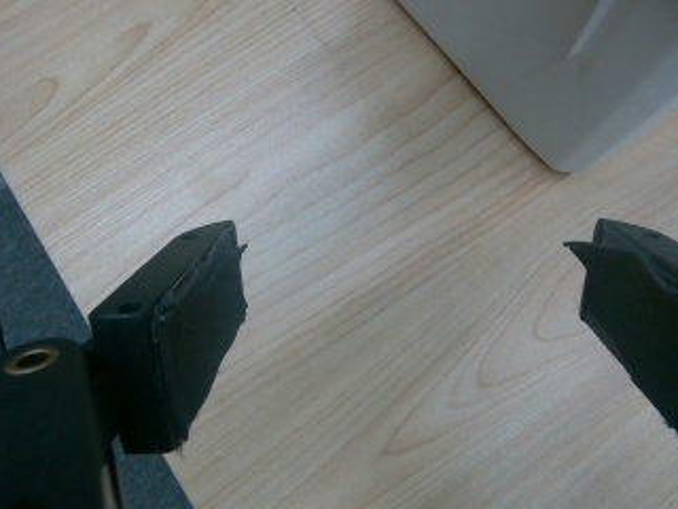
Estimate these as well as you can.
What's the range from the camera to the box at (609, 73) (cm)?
Around 13.1cm.

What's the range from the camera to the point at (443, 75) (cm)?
Around 21.6cm.

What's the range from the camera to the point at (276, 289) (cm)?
Around 19.9cm.

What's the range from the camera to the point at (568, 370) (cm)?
Around 18.2cm.

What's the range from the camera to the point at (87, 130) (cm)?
Around 22.4cm.

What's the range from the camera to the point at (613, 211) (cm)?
Around 19.5cm.

